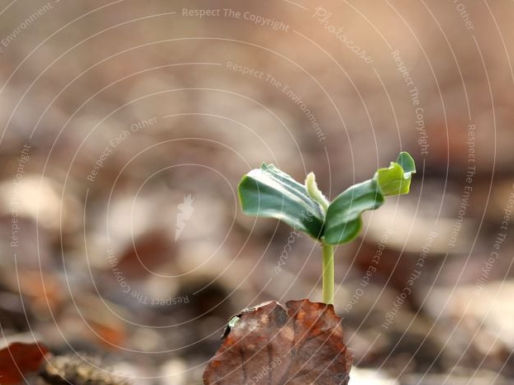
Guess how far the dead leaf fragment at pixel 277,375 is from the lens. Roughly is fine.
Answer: 25 cm
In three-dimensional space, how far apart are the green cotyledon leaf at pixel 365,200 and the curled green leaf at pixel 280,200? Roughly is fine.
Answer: 2 cm
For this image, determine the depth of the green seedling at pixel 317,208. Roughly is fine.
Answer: 26 cm
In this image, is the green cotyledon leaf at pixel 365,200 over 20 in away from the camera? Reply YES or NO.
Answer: NO
